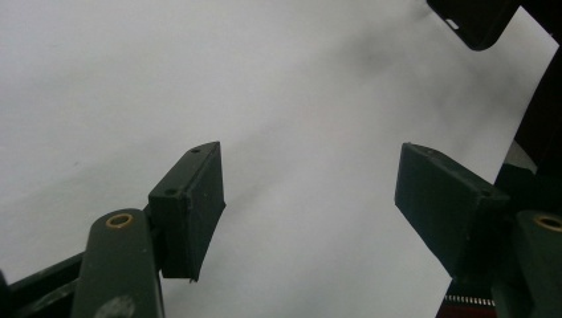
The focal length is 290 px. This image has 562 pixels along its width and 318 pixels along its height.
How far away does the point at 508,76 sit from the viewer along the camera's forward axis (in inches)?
12.92

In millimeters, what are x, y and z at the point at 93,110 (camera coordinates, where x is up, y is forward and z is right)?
(24, 140, -92)

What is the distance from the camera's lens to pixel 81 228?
0.120 meters

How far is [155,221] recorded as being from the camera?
7.1 centimetres

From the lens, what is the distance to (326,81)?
21.1cm

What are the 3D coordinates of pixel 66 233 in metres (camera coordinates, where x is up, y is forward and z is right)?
(-0.031, 0.118, -0.088)

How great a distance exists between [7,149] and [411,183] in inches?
6.41

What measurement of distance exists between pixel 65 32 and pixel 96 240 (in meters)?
0.143

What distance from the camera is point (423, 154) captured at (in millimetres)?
92

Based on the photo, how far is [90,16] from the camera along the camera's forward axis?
15.9 cm

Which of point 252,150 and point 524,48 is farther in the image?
point 524,48

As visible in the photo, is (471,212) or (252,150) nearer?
(471,212)

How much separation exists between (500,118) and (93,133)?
345 mm

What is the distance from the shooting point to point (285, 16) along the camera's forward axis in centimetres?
22.2

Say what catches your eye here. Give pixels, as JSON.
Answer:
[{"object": "case", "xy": [473, 20]}]

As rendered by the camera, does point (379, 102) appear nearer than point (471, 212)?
No

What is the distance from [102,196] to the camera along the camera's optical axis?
0.128 meters
